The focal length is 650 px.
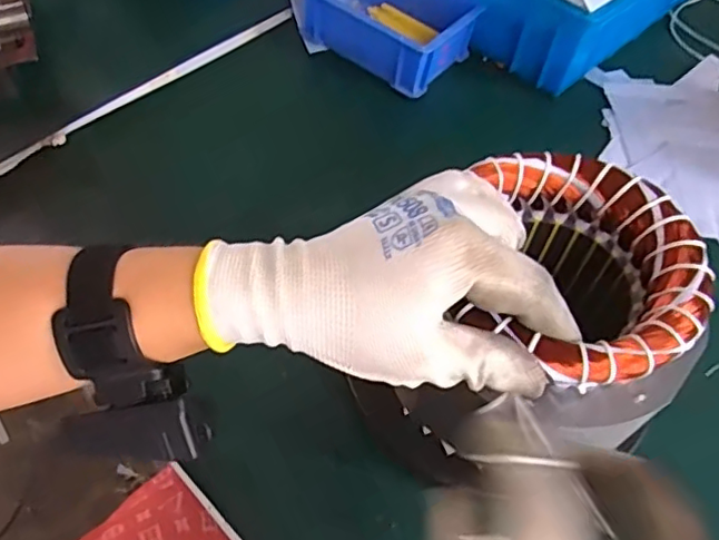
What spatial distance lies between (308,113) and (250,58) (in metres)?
0.087

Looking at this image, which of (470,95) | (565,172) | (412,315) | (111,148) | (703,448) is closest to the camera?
(412,315)

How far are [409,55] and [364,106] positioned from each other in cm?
6.1

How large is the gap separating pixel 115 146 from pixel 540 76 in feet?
1.232

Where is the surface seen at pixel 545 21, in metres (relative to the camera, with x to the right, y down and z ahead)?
(0.153, -0.206, 0.569)

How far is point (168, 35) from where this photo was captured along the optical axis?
0.611 m

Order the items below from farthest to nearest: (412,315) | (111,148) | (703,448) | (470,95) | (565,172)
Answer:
1. (470,95)
2. (111,148)
3. (703,448)
4. (565,172)
5. (412,315)

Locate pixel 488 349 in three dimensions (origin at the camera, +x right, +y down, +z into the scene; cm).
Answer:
(5.2, 3.2, 27.2)

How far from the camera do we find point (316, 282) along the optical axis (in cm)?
26.4

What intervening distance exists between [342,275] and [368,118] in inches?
14.53

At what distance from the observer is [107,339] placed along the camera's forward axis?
10.65 inches

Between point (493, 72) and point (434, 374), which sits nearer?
point (434, 374)

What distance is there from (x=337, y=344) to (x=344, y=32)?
415mm

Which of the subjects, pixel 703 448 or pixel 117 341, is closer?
pixel 117 341

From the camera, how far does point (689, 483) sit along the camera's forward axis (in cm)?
41.7

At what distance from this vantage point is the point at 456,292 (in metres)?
0.259

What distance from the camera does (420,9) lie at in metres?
0.651

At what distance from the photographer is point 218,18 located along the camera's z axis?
62.9 centimetres

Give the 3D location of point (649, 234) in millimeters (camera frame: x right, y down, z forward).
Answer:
(141, -17, 335)

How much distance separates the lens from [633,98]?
24.01 inches

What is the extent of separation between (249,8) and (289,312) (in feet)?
1.542

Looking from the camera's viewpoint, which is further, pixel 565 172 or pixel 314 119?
pixel 314 119

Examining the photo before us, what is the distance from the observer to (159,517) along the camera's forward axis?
56.3 centimetres
